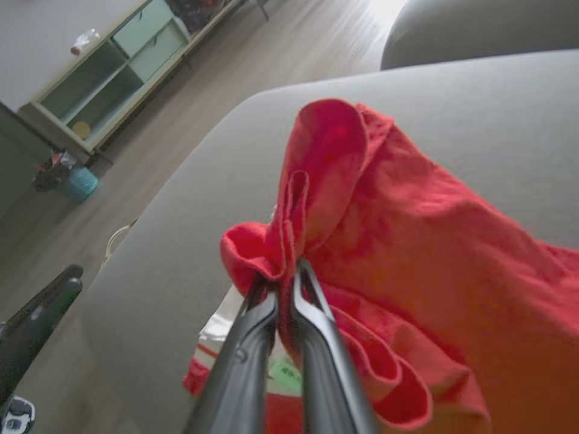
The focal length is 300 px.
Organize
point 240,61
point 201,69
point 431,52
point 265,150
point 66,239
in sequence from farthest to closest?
point 201,69 → point 240,61 → point 66,239 → point 431,52 → point 265,150

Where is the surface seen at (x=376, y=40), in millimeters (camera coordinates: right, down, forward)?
(342, -692, 1230)

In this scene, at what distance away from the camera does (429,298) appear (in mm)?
149

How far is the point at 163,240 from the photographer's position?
1.242ft

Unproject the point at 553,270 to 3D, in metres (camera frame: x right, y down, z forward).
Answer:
(0.127, 0.026, 0.142)

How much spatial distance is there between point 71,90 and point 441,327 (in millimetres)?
2296

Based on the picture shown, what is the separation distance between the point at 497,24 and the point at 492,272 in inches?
17.04

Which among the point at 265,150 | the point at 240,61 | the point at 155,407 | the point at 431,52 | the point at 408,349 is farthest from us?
the point at 240,61

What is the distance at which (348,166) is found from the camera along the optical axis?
0.131 meters

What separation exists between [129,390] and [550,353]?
343mm

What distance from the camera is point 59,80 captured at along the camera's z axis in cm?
167.8

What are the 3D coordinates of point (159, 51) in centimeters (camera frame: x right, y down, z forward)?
(-82.9, -105.3, 194.3)

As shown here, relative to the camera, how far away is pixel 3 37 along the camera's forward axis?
1.668 m

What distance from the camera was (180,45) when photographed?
204.7 centimetres

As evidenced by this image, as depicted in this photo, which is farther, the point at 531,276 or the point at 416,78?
the point at 416,78

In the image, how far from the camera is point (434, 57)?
47.8 centimetres

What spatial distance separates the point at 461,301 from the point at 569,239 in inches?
3.04

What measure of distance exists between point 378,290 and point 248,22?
2591 millimetres

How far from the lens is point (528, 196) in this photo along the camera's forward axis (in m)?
0.188

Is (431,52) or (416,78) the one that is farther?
(431,52)

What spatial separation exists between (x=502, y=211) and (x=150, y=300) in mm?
335

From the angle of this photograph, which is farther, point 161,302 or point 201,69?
point 201,69

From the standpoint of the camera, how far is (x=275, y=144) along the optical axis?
1.236 feet
